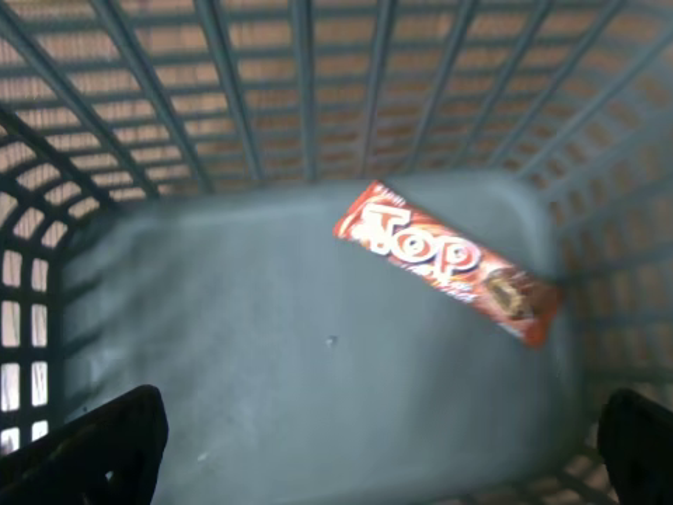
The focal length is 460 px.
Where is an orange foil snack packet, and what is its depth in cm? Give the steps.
Location: (384, 223)
Endpoints: (352, 206), (552, 317)
Size in the image = sqrt((552 - 352)**2 + (317 - 206)**2) = 229 px
Actual size ~ 16.9 cm
Depth = focal length * actual size / size in the image = 460 * 16.9 / 229 = 33.9 cm
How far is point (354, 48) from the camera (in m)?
0.21
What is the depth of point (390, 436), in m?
0.31
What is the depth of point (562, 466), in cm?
31.0
